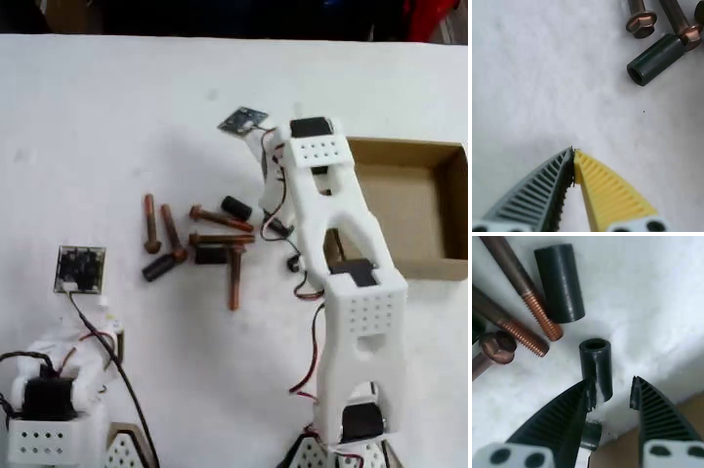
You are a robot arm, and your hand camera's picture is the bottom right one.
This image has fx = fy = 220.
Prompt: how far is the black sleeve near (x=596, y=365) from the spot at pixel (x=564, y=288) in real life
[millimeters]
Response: 44 mm

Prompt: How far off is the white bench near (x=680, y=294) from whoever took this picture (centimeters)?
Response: 11.2 cm

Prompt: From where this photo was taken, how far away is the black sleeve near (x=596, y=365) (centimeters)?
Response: 12.1 cm

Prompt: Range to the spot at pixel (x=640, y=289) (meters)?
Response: 0.114 m

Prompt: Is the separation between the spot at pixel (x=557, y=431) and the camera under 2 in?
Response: no

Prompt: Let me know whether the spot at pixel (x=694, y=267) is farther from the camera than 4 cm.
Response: yes

